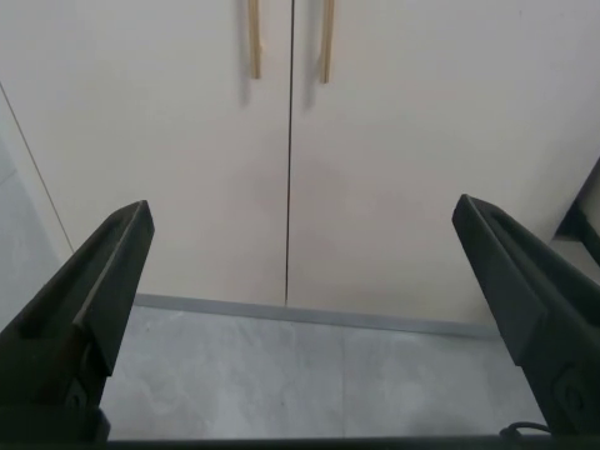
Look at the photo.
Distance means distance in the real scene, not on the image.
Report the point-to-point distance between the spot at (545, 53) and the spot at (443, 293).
About 39.6 cm.
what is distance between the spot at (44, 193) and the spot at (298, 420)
Somewhere around 55.8 cm.
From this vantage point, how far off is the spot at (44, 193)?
About 59.6 cm.
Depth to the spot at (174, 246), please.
About 66.1 cm from the camera.
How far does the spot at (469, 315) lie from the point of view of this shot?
Roughly 74.9 cm.
